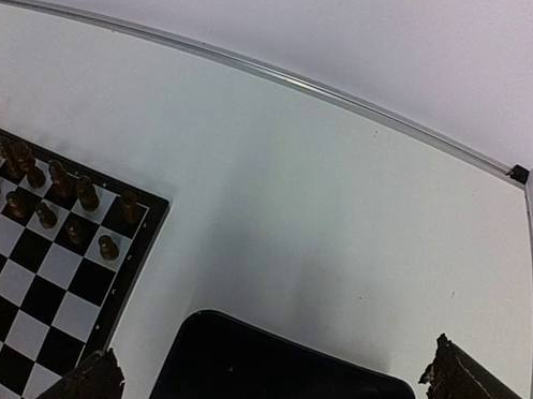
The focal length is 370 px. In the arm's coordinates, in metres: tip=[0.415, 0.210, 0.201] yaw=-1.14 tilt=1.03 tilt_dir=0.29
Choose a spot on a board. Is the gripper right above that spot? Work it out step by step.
Board: pixel (31, 299)
Going straight down, the gripper lands at: (217, 385)
Offset right in the image ≈ -0.156 m
Offset up in the image ≈ 0.049 m
Image right, in the arm's axes = (cos(yaw), sin(yaw)) = (cos(-1.14), sin(-1.14)) = (0.418, -0.909)
Image up, in the arm's axes = (-sin(yaw), cos(yaw)) = (0.909, 0.418)
Move = offset right * image right + offset up * image up = -0.156 * (0.418, -0.909) + 0.049 * (0.909, 0.418) = (-0.021, 0.162) m
Goal = tip + move = (0.415, 0.210) + (-0.021, 0.162) = (0.394, 0.372) m
Distance to move = sqrt((-0.021)^2 + 0.162^2) = 0.163 m
Lined up (within 0.02 m)? 0.163 >= 0.02, so no
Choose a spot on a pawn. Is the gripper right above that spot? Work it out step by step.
Pawn: pixel (45, 213)
Going straight down, the gripper lands at: (217, 385)
Offset right in the image ≈ -0.152 m
Offset up in the image ≈ 0.118 m
Image right, in the arm's axes = (cos(yaw), sin(yaw)) = (cos(-1.14), sin(-1.14)) = (0.418, -0.909)
Image up, in the arm's axes = (-sin(yaw), cos(yaw)) = (0.909, 0.418)
Move = offset right * image right + offset up * image up = -0.152 * (0.418, -0.909) + 0.118 * (0.909, 0.418) = (0.044, 0.187) m
Goal = tip + move = (0.415, 0.210) + (0.044, 0.187) = (0.459, 0.397) m
Distance to move = sqrt(0.044^2 + 0.187^2) = 0.192 m
Lined up (within 0.02 m)? 0.192 >= 0.02, so no
